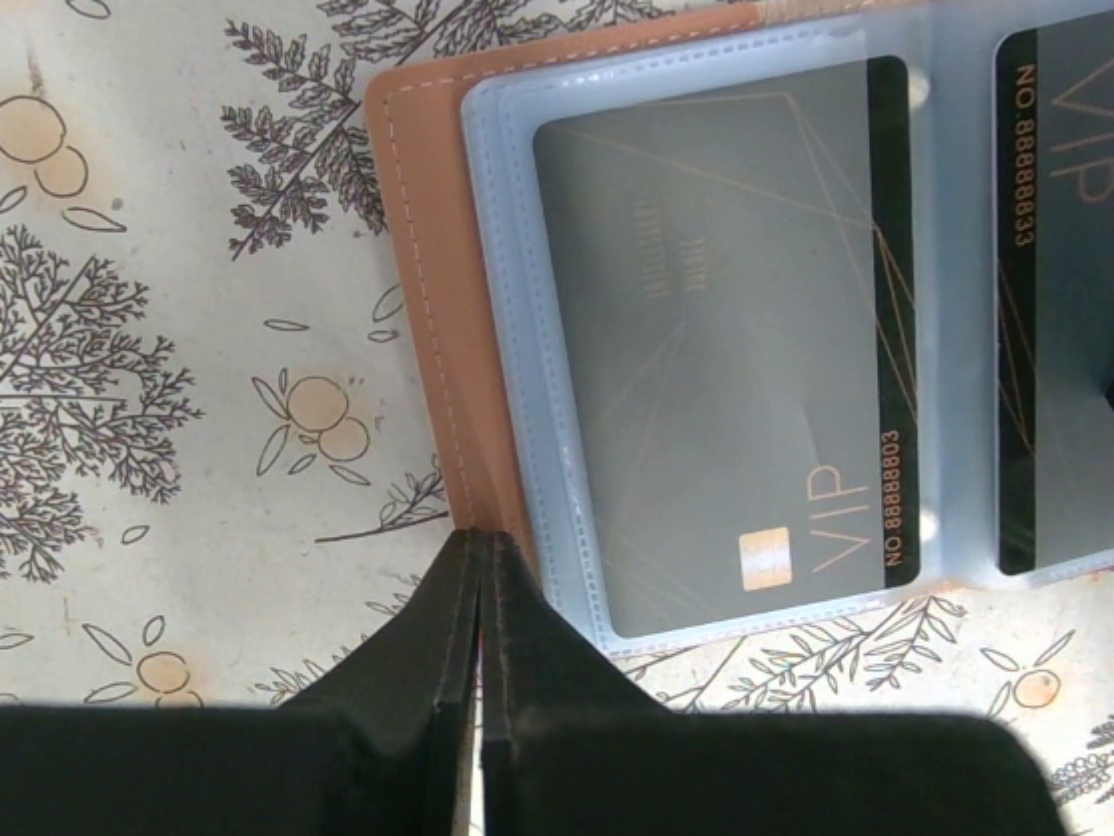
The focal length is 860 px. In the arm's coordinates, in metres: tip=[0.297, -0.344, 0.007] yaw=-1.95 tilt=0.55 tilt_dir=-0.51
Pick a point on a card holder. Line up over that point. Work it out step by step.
Card holder: pixel (808, 351)
Going straight down, the gripper lands at: (482, 536)
Error right in the image ≈ 0.050 m
Error up in the image ≈ 0.036 m
Image right, in the arm's axes = (cos(yaw), sin(yaw)) = (cos(-1.95), sin(-1.95)) = (-0.370, -0.929)
Image up, in the arm's axes = (-sin(yaw), cos(yaw)) = (0.929, -0.370)
Move = error right × image right + error up × image up = 0.050 × (-0.370, -0.929) + 0.036 × (0.929, -0.370) = (0.015, -0.060) m
Target = tip + move = (0.297, -0.344) + (0.015, -0.060) = (0.312, -0.404) m
Distance to move = √(0.015² + (-0.060)²) = 0.062 m
Lined up before moving (within 0.02 m)? 0.062 ≥ 0.02, so no
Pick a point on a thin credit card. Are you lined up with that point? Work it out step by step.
Thin credit card: pixel (726, 195)
Going straight down, the gripper lands at: (482, 536)
Error right in the image ≈ 0.036 m
Error up in the image ≈ 0.059 m
Image right, in the arm's axes = (cos(yaw), sin(yaw)) = (cos(-1.95), sin(-1.95)) = (-0.370, -0.929)
Image up, in the arm's axes = (-sin(yaw), cos(yaw)) = (0.929, -0.370)
Move = error right × image right + error up × image up = 0.036 × (-0.370, -0.929) + 0.059 × (0.929, -0.370) = (0.041, -0.055) m
Target = tip + move = (0.297, -0.344) + (0.041, -0.055) = (0.338, -0.399) m
Distance to move = √(0.041² + (-0.055)²) = 0.069 m
Lined up (within 0.02 m)? 0.069 ≥ 0.02, so no
